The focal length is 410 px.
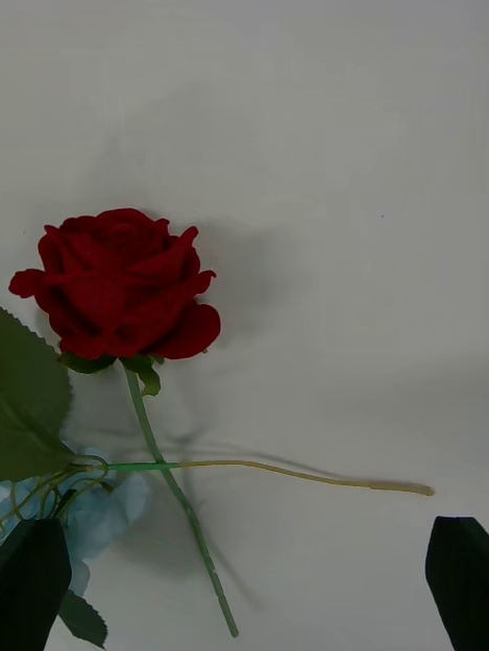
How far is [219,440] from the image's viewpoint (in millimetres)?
260

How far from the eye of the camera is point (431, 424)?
0.768ft

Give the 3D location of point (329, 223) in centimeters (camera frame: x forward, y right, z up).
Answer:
(20.1, 4.2, 5.0)

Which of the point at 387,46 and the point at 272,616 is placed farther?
the point at 272,616

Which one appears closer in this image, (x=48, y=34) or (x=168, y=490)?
(x=48, y=34)

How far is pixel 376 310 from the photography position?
0.702 ft

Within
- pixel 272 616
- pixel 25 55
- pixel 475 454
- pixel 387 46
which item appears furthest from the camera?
pixel 272 616

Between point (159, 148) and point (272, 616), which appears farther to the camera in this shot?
point (272, 616)

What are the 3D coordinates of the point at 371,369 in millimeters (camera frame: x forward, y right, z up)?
(227, 70, -24)

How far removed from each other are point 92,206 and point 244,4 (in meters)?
0.116

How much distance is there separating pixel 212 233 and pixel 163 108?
0.062 metres

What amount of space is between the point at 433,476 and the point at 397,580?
95 millimetres

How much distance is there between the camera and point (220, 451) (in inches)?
10.36

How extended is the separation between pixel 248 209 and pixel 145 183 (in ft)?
0.177

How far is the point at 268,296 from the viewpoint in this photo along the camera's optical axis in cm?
21.9

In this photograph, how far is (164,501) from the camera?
287mm

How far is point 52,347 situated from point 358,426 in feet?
0.628

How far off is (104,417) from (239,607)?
0.193 metres

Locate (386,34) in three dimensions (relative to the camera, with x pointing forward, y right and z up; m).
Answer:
(0.169, 0.059, 0.120)

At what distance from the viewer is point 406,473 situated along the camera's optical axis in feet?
0.817

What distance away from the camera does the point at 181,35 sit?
180 millimetres

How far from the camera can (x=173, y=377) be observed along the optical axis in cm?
24.7

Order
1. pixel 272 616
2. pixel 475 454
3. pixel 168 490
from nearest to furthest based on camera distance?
pixel 475 454, pixel 168 490, pixel 272 616
